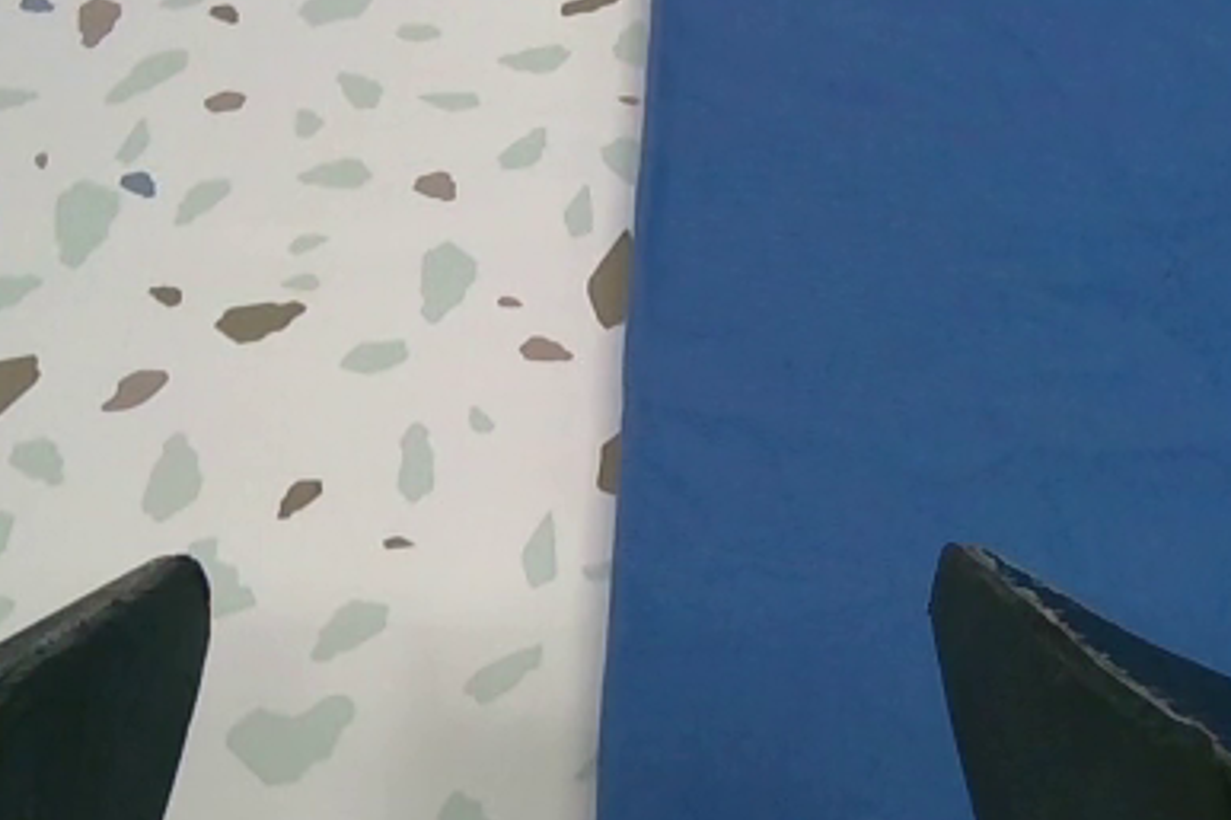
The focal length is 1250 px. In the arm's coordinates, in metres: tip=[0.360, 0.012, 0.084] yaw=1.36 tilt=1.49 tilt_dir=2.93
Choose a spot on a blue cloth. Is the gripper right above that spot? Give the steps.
Blue cloth: at (1143, 196)
Where the gripper would land: (626, 781)
Offset right in the picture ≈ 0.113 m
Offset up in the picture ≈ 0.122 m
Picture right, in the arm's axes = (cos(yaw), sin(yaw)) = (cos(1.36), sin(1.36)) = (0.209, 0.978)
Picture up, in the arm's axes = (-sin(yaw), cos(yaw)) = (-0.978, 0.209)
Move = offset right × picture right + offset up × picture up = 0.113 × (0.209, 0.978) + 0.122 × (-0.978, 0.209) = (-0.096, 0.136) m
Target = tip + move = (0.360, 0.012) + (-0.096, 0.136) = (0.264, 0.148) m
Length of the move = √((-0.096)² + 0.136²) = 0.166 m
Lined up (within 0.02 m)? 0.166 ≥ 0.02, so no
